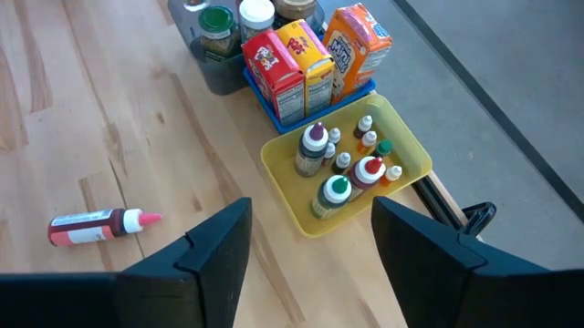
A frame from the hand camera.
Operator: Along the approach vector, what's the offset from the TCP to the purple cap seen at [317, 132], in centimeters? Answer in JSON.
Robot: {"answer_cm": 22}
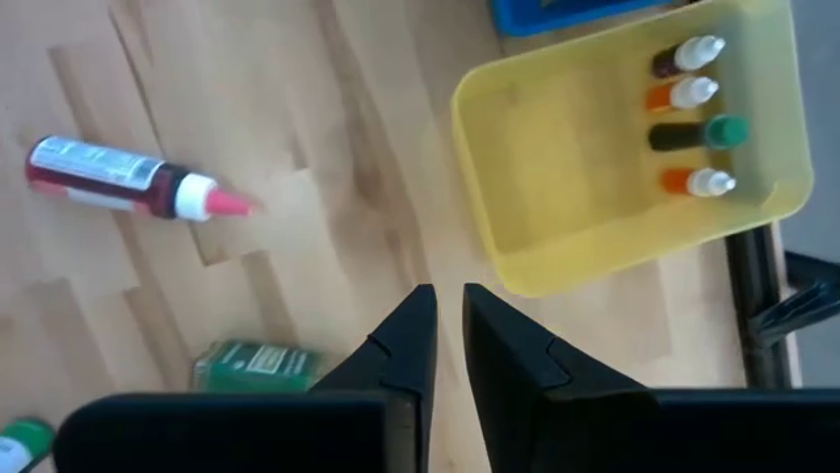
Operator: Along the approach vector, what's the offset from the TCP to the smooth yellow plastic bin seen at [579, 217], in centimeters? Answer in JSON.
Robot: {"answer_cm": 19}
